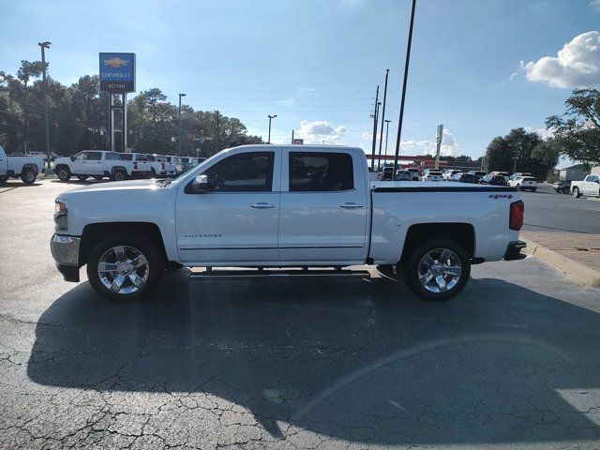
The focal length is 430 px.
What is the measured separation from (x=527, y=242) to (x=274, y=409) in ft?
28.6

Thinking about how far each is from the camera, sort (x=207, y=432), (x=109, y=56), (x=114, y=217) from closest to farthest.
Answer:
(x=207, y=432) → (x=114, y=217) → (x=109, y=56)

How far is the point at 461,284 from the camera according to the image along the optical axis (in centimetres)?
579

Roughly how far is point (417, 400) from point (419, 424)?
31 cm

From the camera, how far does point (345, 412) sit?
3.20m

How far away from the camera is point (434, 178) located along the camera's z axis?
4438 cm

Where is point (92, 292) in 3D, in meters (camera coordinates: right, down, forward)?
(-2.79, 0.91, 5.82)

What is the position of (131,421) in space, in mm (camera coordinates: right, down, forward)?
(-1173, 1369, 3023)

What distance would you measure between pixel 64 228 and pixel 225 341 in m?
2.54

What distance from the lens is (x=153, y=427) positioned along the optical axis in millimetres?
2961

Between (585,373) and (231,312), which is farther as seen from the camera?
(231,312)

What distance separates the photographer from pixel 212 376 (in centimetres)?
368

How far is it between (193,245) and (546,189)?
189 ft

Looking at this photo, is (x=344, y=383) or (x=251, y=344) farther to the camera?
(x=251, y=344)

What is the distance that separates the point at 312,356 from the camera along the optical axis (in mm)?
4086

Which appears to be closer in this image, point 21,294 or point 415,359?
point 415,359

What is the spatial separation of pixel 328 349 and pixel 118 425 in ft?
6.55

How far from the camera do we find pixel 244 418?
10.2 ft

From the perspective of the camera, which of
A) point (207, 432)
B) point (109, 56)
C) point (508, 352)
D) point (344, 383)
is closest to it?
point (207, 432)

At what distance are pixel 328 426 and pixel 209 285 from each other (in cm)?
371

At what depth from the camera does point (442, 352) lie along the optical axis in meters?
4.26

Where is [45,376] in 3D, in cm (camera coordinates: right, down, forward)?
(-212, 126, 361)

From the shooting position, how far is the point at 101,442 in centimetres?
279
